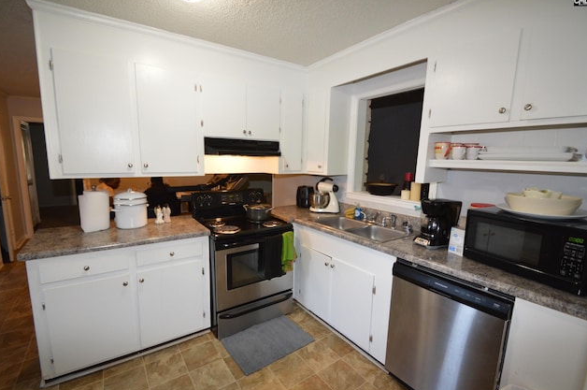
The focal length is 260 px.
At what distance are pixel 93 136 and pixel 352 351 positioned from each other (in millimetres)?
2579

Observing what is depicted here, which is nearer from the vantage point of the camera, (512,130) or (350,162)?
(512,130)

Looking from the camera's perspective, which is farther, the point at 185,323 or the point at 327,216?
the point at 327,216

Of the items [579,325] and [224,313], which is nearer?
[579,325]

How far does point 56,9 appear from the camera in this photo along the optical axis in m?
1.71

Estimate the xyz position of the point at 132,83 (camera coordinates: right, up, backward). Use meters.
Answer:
(-1.23, 0.85, -2.00)

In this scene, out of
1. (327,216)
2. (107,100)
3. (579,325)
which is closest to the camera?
(579,325)

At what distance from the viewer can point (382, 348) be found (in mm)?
1854

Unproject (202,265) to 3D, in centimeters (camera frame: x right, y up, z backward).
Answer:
(-75, -58, -215)

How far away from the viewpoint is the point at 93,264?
1.74 m

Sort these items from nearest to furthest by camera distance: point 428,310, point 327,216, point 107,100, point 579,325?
point 579,325 < point 428,310 < point 107,100 < point 327,216

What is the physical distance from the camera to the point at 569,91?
4.06 feet

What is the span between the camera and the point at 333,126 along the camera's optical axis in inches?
106

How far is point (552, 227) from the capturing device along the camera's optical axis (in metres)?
1.20

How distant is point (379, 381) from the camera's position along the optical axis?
71.5 inches

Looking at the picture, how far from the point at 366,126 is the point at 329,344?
2.17 meters

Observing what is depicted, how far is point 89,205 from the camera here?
76.4 inches

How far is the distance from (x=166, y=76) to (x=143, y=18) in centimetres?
39

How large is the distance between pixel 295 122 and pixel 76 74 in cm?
184

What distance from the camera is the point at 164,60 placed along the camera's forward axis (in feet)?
6.93

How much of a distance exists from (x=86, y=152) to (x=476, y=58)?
2.67 metres

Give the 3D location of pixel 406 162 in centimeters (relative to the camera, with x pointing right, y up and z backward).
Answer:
(109, 32, -253)

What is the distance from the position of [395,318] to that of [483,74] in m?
1.59
